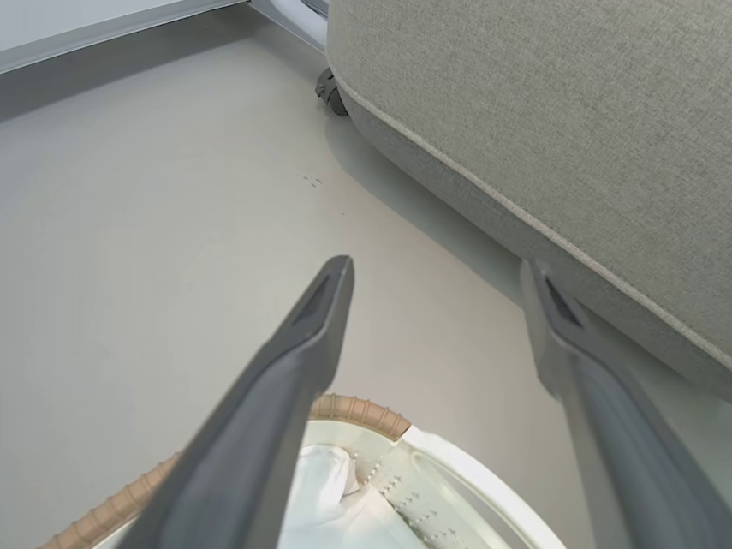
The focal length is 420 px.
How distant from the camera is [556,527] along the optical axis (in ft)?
1.028

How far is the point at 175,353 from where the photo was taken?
1.157 ft

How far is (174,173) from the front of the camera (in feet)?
1.460

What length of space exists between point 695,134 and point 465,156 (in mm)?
160

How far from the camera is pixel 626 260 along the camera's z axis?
11.03 inches

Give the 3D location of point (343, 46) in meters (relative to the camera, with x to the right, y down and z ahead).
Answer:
(-0.019, -0.196, 0.352)

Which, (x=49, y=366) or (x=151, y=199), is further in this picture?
(x=151, y=199)

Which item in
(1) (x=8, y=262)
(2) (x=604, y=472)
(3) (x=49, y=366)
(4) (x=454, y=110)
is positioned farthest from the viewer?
(1) (x=8, y=262)

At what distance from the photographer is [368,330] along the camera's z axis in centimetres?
38.0

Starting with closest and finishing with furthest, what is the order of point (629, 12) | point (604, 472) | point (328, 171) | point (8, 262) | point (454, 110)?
point (604, 472) < point (629, 12) < point (454, 110) < point (8, 262) < point (328, 171)

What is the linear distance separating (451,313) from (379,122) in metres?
0.191

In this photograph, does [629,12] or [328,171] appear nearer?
[629,12]

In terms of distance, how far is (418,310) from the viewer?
1.299 ft

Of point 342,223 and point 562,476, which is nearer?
point 562,476

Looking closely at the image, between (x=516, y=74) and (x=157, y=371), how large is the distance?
338 millimetres

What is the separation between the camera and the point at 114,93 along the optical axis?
19.43 inches

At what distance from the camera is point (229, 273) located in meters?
0.394

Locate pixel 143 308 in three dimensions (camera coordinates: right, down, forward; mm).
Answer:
(-180, 27, 369)

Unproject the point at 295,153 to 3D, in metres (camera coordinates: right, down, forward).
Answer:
(-0.078, -0.137, 0.482)

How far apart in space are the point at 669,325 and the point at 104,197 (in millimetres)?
503

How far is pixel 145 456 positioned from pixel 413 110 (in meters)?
0.322

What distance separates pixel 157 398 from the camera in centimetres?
33.4
